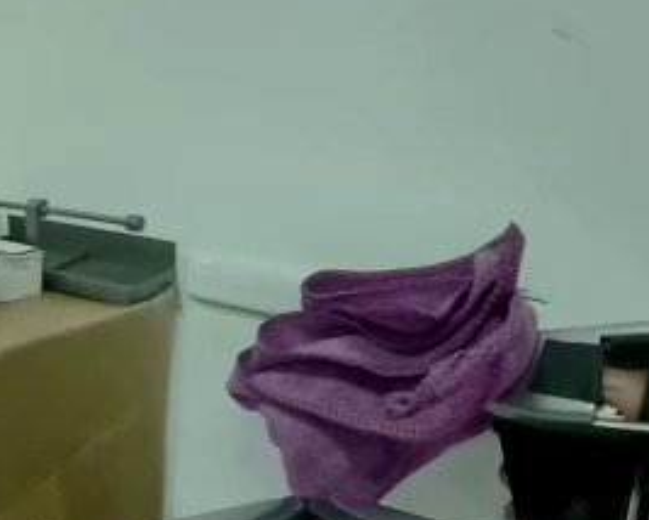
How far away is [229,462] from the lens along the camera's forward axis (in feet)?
0.68

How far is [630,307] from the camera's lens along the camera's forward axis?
1.257ft

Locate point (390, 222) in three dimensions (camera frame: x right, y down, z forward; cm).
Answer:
(7.2, -4.2, 40.7)

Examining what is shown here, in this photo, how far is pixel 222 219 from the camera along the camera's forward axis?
0.42m

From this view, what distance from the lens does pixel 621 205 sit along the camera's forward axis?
382 millimetres

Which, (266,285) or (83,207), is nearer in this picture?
(266,285)

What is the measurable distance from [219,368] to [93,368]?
0.15 meters

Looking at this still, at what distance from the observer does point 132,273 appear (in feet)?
1.29

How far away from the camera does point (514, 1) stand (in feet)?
1.27

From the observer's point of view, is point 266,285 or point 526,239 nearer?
point 266,285

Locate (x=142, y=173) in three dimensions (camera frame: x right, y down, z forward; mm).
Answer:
(-225, -113, 431)

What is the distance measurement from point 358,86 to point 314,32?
8.6cm

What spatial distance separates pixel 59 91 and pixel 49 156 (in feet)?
0.32

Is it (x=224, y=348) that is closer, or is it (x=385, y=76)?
(x=224, y=348)

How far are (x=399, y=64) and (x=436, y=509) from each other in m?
0.43

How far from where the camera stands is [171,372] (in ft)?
1.43

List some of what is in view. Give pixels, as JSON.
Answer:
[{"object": "cloth", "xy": [394, 353]}]

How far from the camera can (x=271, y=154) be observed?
41.6cm
